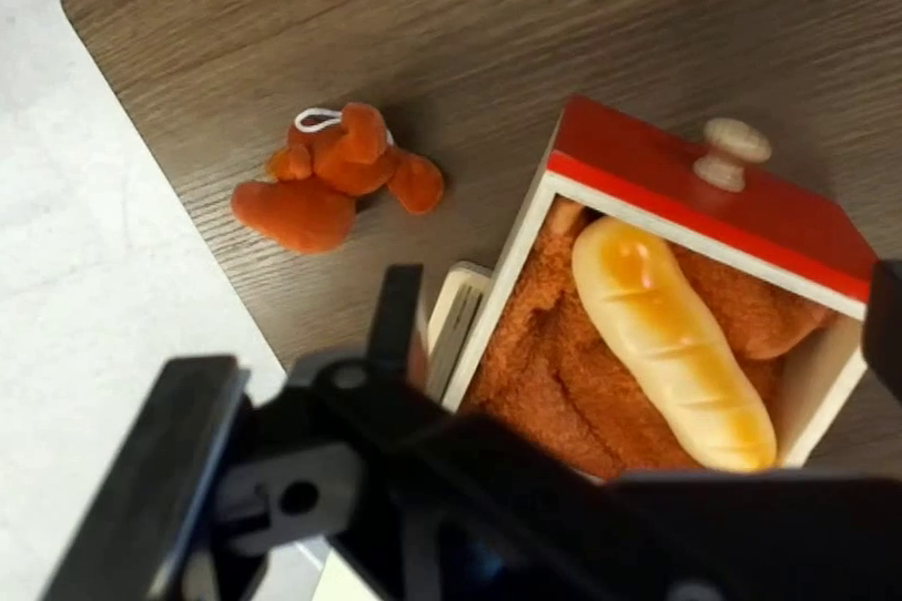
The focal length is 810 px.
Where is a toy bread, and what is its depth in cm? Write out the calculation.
Position in the image: (675, 342)
Endpoints: (632, 376), (718, 323)
Size in pixels = √((718 - 632)² + (376 - 323)²) = 101 px
Physical size ≈ 3.1 cm
Depth = focal length · physical size / size in pixels = 810 · 3.1 / 101 = 24.9 cm
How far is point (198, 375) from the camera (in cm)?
11.0
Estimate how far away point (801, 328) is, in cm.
26.3
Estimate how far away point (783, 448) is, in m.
0.258
